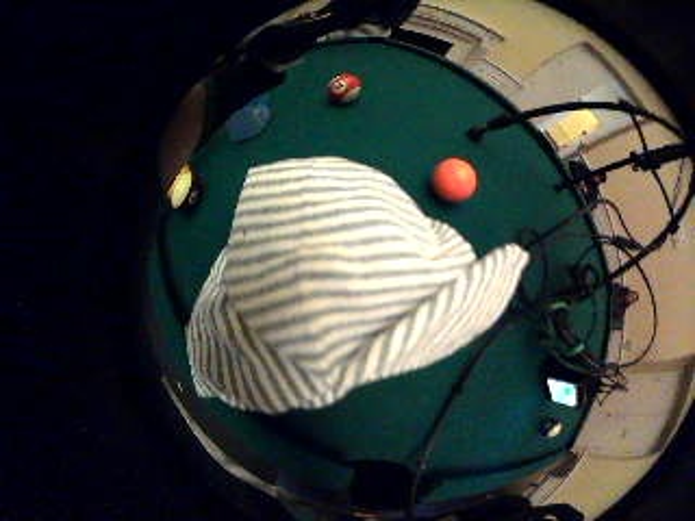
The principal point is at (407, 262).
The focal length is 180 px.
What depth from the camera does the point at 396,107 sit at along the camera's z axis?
0.278 m

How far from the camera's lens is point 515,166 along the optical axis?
0.358 meters

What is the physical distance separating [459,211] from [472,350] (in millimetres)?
194

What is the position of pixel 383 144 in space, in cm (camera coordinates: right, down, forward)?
(-3.7, -18.2, 23.2)

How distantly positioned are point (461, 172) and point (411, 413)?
0.301 meters

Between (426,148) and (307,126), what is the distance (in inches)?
8.19

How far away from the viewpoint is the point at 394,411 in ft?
0.503

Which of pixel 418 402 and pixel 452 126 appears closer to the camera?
pixel 418 402

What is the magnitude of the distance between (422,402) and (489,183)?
1.202ft

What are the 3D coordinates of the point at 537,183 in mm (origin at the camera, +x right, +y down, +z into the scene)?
(369, -225, 382)

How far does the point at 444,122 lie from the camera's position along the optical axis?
30.8 centimetres

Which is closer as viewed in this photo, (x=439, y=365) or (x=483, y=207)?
(x=439, y=365)

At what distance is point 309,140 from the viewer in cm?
19.9

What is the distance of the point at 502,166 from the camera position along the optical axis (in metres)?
0.331

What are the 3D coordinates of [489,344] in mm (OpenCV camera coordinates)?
(110, 109, 207)

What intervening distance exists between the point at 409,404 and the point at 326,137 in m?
0.378

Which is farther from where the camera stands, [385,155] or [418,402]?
[385,155]

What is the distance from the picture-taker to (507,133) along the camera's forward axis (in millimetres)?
418

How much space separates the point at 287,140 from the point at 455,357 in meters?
0.390

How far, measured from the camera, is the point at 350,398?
14.8 cm

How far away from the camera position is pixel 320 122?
212 mm
